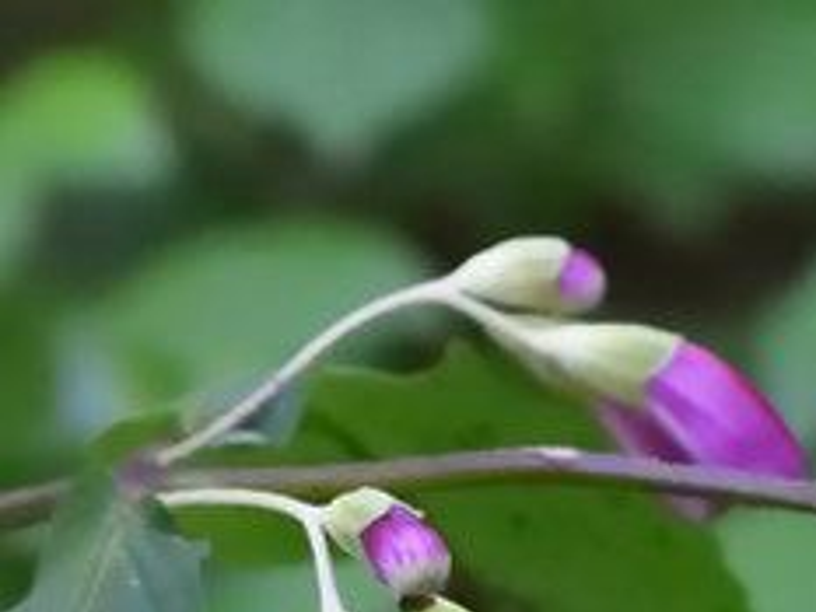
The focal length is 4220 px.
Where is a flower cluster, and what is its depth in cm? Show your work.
Position in the image: (625, 368)
Endpoints: (471, 260), (800, 477)
Span in the image = √((800 − 471)² + (477 − 260)²) = 394 px
Real span ≈ 3.3 cm
Distance from the camera = focal length × real span / span in the image = 4220 × 3.3 / 394 = 35.3 cm
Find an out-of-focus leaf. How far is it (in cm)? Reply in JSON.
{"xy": [593, 596], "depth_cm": 38.4}
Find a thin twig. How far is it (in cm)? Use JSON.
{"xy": [572, 477], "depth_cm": 32.9}
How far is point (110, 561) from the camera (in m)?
0.327
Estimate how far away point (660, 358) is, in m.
0.356
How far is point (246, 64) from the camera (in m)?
0.655
